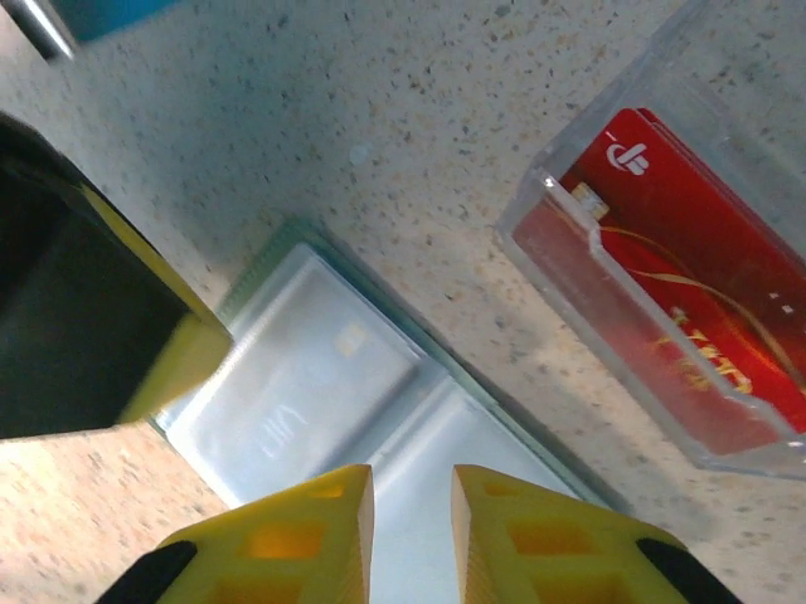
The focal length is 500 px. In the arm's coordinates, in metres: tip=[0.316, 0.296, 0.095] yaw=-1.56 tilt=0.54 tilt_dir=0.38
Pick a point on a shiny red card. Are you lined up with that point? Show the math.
Shiny red card: at (686, 315)
Going straight down, the gripper lands at: (459, 417)
Error right in the picture ≈ 0.064 m
Error up in the picture ≈ 0.033 m
Picture right, in the arm's axes = (cos(yaw), sin(yaw)) = (cos(-1.56), sin(-1.56)) = (0.011, -1.000)
Picture up, in the arm's axes = (-sin(yaw), cos(yaw)) = (1.000, 0.011)
Move = error right × picture right + error up × picture up = 0.064 × (0.011, -1.000) + 0.033 × (1.000, 0.011) = (0.034, -0.064) m
New position = tip + move = (0.316, 0.296) + (0.034, -0.064) = (0.350, 0.232) m
Distance to move = √(0.034² + (-0.064)²) = 0.072 m
Lined up (within 0.02 m)? 0.072 ≥ 0.02, so no
